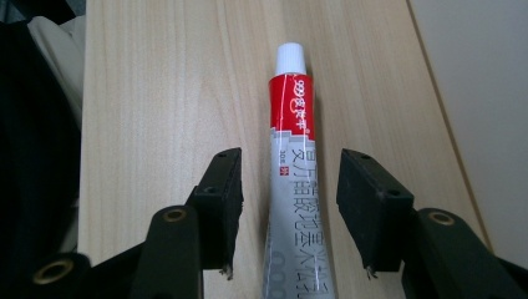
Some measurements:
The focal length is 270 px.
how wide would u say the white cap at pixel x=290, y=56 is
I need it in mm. 12 mm
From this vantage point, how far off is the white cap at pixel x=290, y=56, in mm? 125 mm
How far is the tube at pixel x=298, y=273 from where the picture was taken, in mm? 108 mm
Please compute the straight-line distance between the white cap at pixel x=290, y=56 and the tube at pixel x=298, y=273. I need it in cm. 9.4 cm
